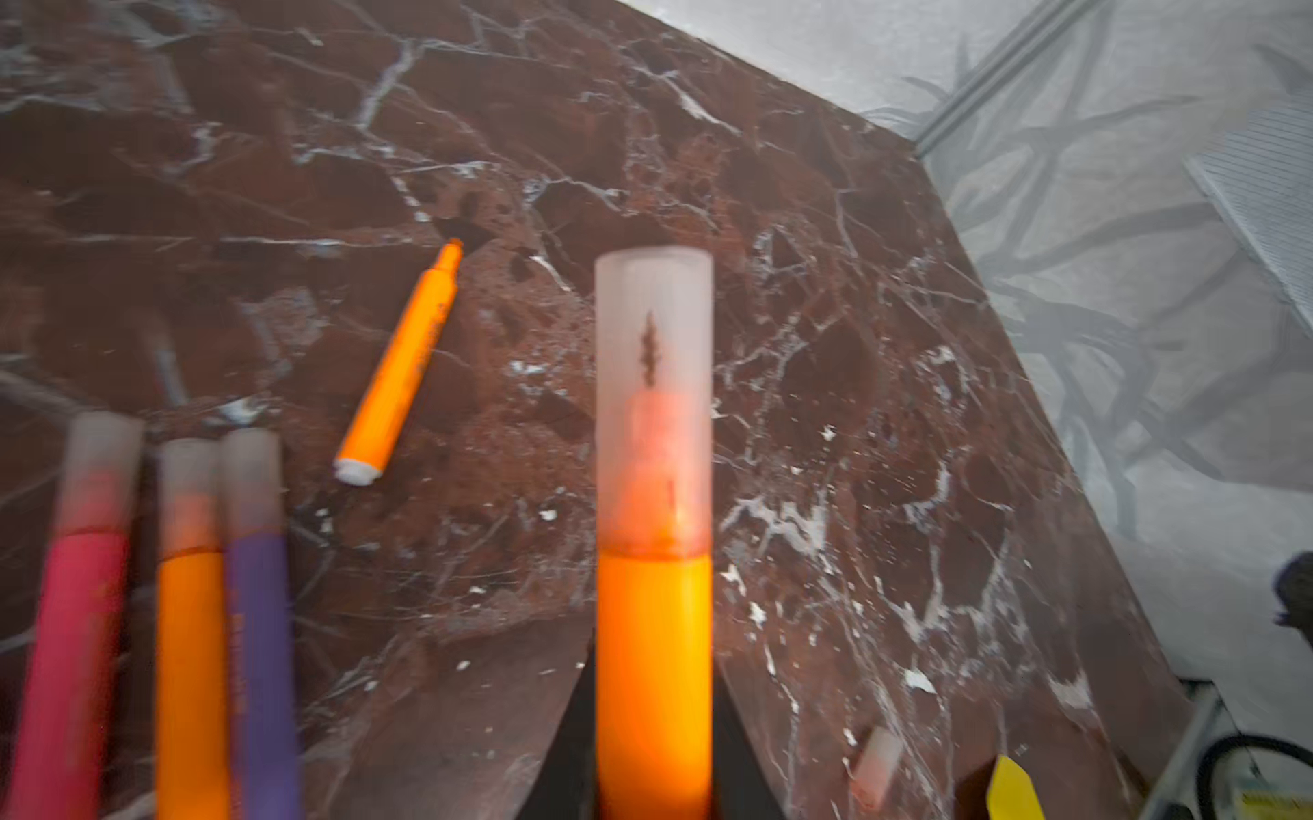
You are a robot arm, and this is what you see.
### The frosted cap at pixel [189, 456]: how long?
35 mm

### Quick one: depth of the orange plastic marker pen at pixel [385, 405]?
187 mm

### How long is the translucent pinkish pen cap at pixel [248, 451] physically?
35 mm

